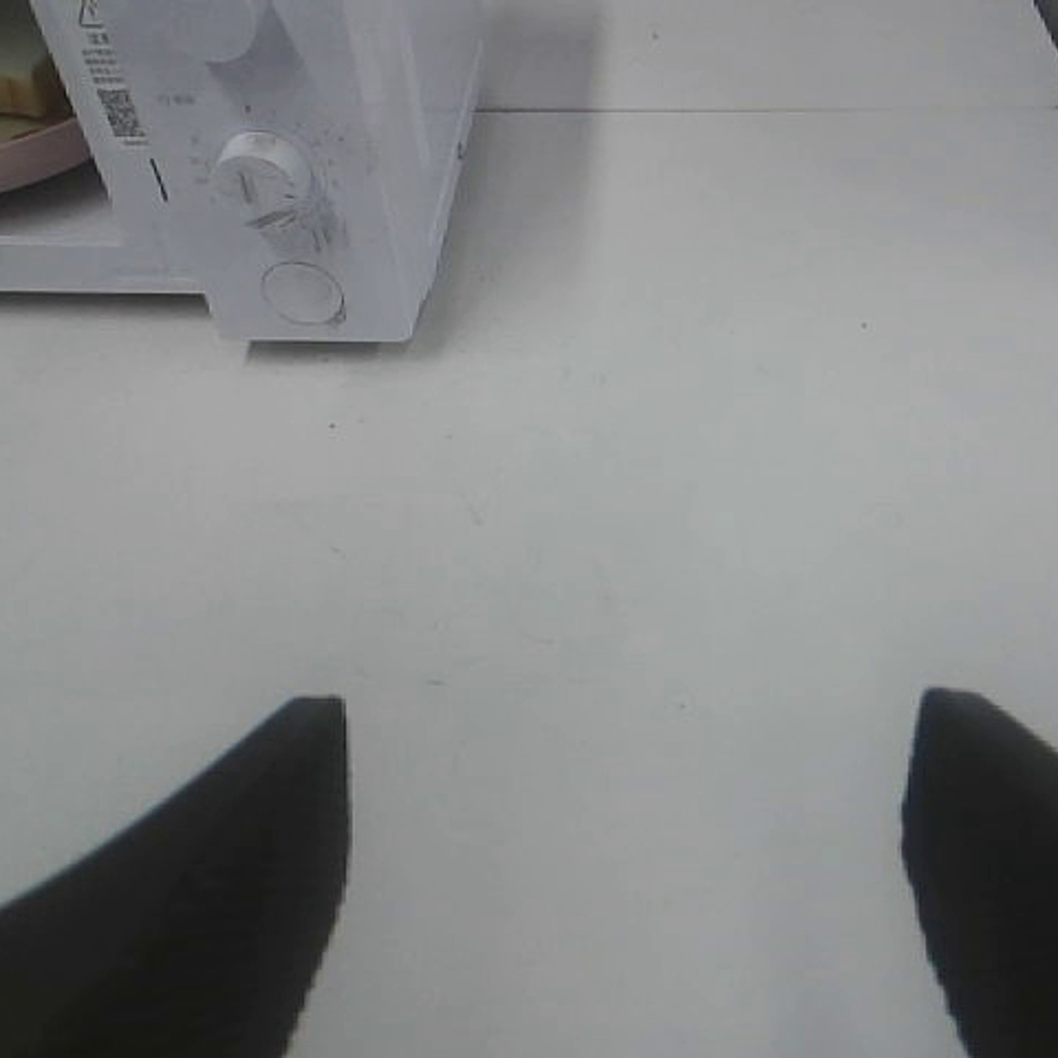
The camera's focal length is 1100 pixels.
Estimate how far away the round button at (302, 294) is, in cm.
49.9
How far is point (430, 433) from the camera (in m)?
0.508
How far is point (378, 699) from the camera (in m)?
0.411
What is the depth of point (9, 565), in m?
0.459
